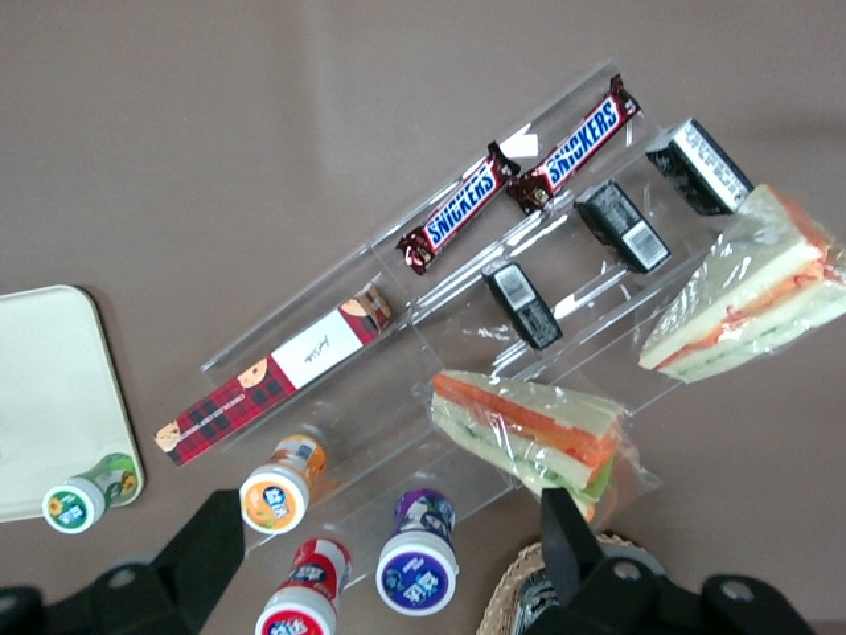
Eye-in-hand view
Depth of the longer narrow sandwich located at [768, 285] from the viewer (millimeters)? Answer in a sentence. It's roughly 287 millimetres from the lens.
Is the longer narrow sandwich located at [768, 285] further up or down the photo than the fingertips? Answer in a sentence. In the photo, the longer narrow sandwich located at [768, 285] appears further up.
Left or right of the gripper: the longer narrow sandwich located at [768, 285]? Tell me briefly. Right, that's it.
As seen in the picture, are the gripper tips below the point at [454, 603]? No.
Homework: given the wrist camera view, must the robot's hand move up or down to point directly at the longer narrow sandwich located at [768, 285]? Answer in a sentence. Shift up, then it points at the longer narrow sandwich located at [768, 285].
